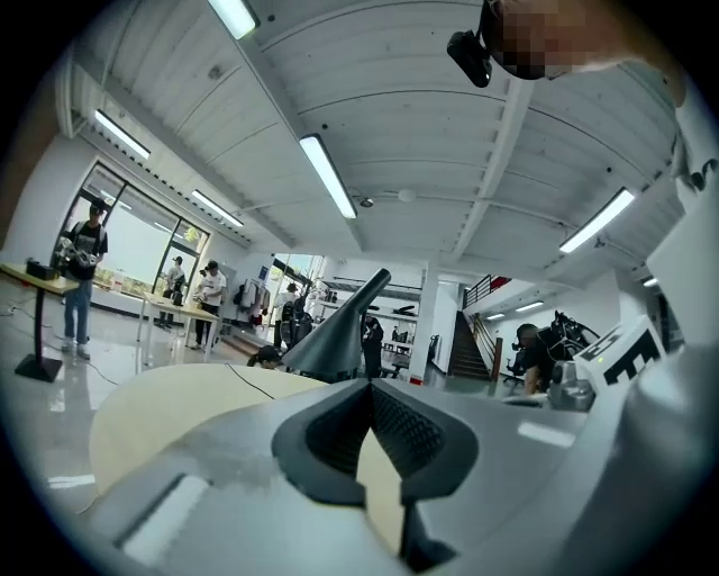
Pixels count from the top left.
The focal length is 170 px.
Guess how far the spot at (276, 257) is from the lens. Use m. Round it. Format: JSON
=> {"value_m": 4.12}
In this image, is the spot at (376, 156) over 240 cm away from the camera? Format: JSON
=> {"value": false}
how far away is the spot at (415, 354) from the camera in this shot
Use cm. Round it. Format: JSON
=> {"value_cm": 241}
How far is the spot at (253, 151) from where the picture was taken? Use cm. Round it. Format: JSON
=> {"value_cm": 135}
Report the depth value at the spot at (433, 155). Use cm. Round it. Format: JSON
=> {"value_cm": 118}
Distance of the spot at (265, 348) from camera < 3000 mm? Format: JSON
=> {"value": true}
